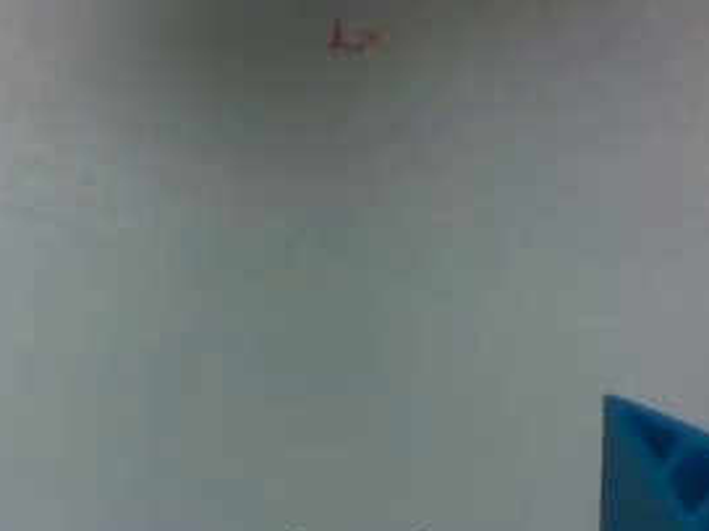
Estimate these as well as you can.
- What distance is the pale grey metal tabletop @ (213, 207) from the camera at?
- 16 inches
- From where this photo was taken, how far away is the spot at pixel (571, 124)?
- 16 inches
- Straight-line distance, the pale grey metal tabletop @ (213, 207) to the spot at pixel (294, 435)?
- 3 inches
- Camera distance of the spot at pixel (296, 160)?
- 16 inches
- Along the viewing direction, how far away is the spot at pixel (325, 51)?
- 16 inches
